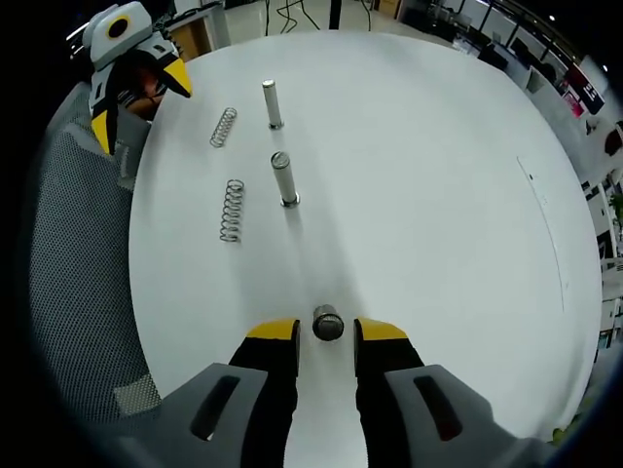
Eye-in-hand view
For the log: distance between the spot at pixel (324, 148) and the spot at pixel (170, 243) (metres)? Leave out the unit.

0.173

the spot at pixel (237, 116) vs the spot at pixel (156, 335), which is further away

spot at pixel (237, 116)

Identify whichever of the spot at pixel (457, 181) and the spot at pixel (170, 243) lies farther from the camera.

spot at pixel (457, 181)

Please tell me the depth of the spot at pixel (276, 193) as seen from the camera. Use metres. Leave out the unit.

0.173

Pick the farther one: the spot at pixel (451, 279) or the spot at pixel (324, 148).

spot at pixel (324, 148)

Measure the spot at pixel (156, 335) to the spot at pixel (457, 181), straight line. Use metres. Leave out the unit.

0.343

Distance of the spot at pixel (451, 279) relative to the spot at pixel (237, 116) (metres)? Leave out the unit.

0.285

